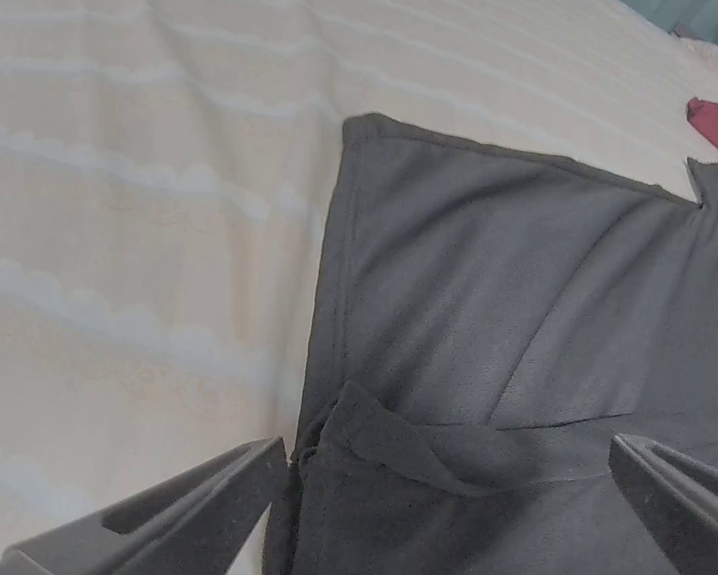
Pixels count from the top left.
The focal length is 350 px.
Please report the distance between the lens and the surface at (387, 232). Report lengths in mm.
177
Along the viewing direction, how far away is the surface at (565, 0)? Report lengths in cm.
51.1
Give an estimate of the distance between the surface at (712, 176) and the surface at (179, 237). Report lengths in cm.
53.0
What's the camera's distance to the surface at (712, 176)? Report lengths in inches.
11.0
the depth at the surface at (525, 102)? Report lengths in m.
0.274
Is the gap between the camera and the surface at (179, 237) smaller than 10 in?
Yes.
